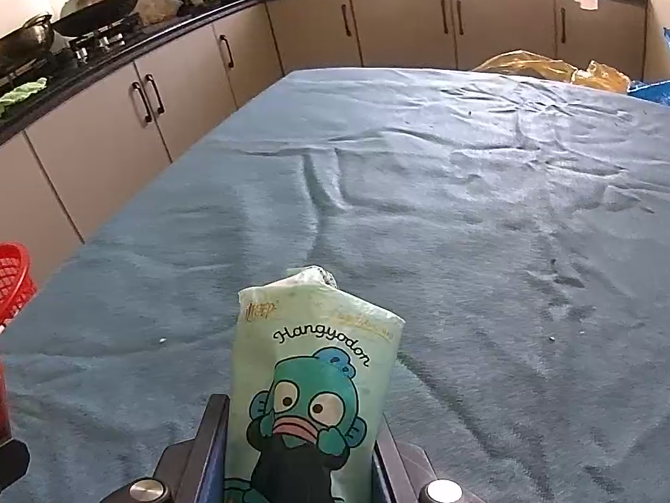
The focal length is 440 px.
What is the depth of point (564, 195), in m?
0.287
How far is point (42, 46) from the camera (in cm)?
92.4
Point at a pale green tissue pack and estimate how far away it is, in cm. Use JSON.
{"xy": [308, 429], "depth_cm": 9.4}
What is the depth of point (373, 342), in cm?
10.7
